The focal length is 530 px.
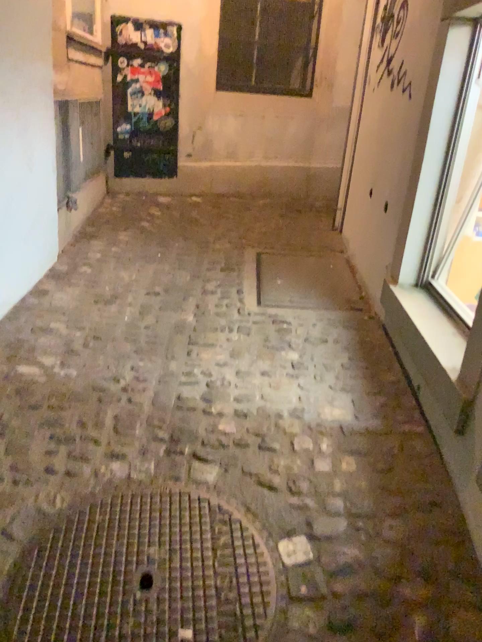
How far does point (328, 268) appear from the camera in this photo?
11.8 ft

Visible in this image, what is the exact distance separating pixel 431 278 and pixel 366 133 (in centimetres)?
150

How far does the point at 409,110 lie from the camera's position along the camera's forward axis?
103 inches

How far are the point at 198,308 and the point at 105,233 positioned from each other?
138 centimetres

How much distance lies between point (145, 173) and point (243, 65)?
1298 mm

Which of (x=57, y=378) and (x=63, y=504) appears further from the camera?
(x=57, y=378)

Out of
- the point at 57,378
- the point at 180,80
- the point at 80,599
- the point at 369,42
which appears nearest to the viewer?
the point at 80,599

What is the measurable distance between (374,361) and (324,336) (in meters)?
0.31

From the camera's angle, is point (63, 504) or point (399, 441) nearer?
point (63, 504)

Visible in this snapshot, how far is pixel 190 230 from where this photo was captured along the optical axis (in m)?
4.18

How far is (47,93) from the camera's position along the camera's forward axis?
2.80 m

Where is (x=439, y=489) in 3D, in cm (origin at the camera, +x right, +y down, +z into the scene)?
(64, 57, 172)

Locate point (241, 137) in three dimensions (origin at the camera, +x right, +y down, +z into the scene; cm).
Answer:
(1, -166, 500)

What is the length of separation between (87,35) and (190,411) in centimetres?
305

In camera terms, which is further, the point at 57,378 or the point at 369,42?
the point at 369,42

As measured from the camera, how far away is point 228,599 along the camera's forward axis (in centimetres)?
138

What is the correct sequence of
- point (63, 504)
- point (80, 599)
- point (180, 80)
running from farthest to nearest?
point (180, 80), point (63, 504), point (80, 599)

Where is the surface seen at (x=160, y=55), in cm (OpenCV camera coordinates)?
(-67, -218, 446)

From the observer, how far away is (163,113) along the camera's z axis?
4.65 m

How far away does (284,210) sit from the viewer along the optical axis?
197 inches

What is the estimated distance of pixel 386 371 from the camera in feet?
7.86

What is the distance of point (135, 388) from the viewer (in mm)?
2195

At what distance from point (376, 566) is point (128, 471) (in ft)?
2.71
